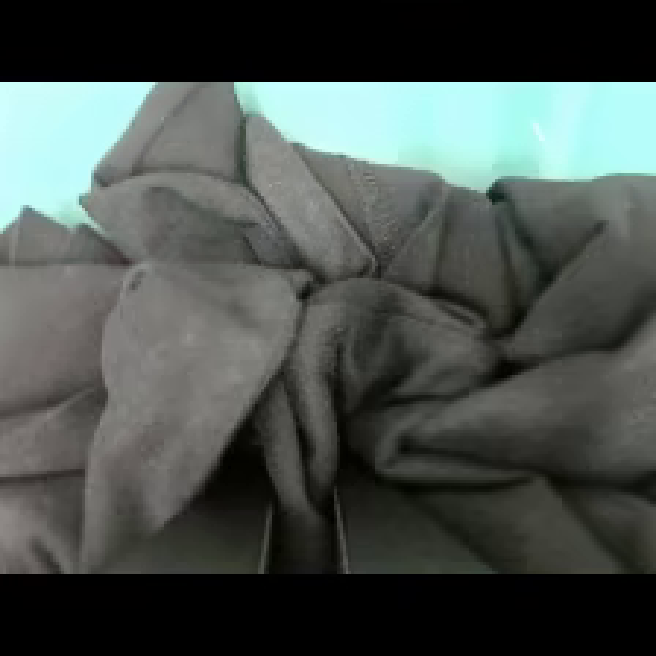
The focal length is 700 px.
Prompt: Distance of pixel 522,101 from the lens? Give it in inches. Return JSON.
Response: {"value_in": 5.1}

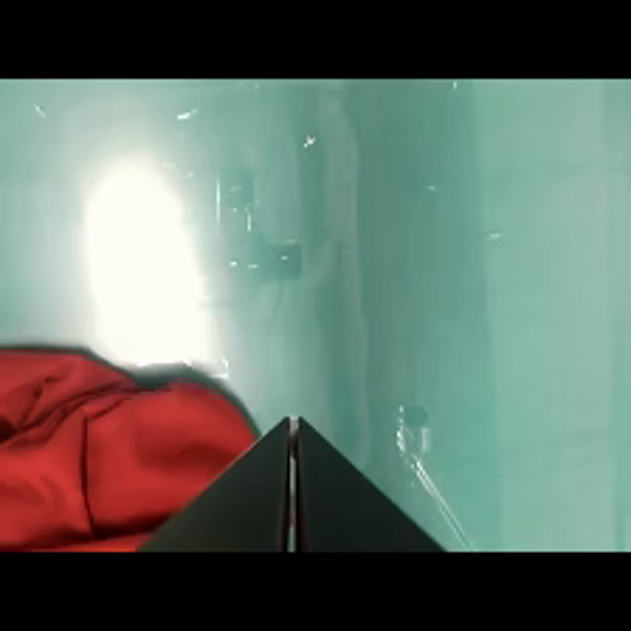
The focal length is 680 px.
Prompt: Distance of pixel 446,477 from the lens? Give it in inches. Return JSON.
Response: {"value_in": 15.4}

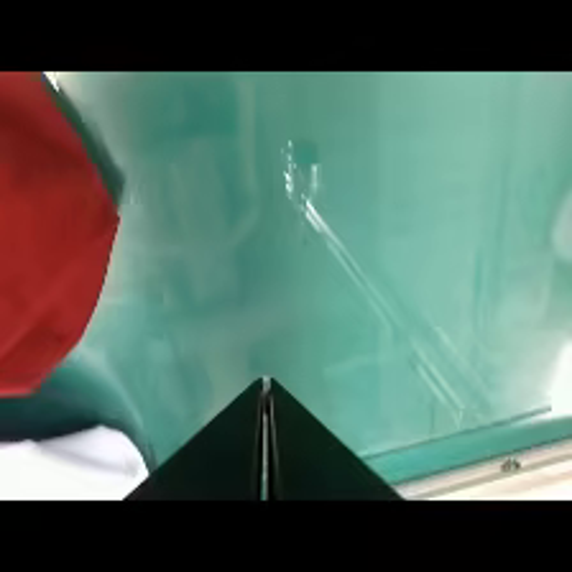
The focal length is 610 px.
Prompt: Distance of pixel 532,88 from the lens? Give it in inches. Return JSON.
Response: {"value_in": 8.0}

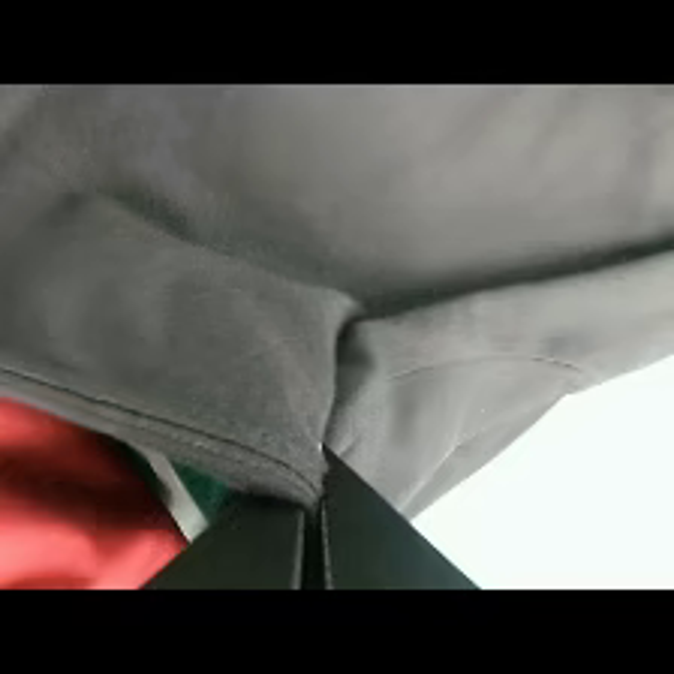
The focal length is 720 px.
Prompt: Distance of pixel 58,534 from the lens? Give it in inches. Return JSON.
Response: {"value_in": 8.0}

